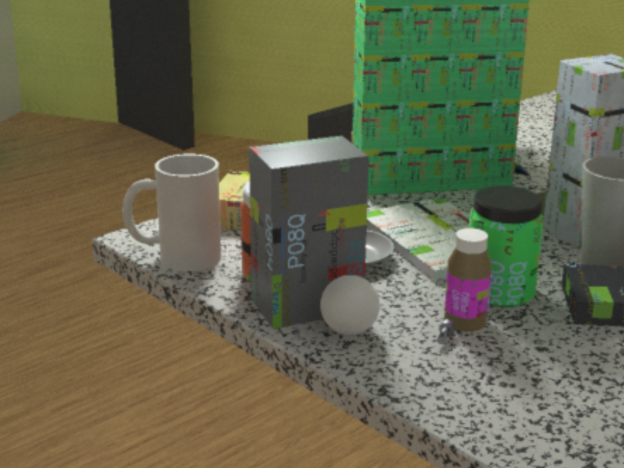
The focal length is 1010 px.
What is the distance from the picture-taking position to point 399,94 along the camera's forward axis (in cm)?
123.8

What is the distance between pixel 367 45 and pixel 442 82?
0.11m

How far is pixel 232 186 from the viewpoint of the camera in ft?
3.99

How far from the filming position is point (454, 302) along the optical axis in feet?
3.18

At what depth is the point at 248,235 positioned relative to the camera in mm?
1037

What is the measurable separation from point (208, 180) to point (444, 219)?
296 mm

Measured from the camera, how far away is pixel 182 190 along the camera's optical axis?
1.05 m

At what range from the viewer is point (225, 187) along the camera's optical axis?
1.21m

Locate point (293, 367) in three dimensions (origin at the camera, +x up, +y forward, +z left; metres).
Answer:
(-0.124, 0.943, 0.017)

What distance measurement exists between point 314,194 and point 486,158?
424 millimetres

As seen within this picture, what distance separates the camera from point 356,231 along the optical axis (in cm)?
97.1

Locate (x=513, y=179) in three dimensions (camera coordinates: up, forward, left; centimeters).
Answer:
(7.4, 134.5, -27.2)

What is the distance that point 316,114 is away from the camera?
296.0 centimetres

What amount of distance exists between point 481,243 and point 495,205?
5.6 cm

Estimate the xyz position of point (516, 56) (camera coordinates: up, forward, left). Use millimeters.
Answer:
(221, 1240, -255)

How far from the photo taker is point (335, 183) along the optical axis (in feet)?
3.09
